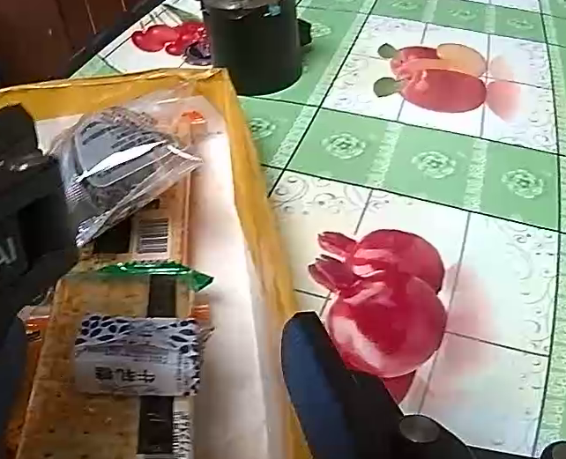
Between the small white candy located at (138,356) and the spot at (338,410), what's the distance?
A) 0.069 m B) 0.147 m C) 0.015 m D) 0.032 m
A)
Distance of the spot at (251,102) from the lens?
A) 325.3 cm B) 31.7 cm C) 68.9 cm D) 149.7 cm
B)
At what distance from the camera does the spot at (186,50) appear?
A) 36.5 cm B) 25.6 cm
A)
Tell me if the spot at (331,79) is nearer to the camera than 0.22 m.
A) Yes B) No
B)
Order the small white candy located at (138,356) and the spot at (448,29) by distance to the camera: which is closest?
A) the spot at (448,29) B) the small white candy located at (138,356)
B)
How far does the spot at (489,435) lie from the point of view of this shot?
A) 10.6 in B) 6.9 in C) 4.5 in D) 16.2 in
B)
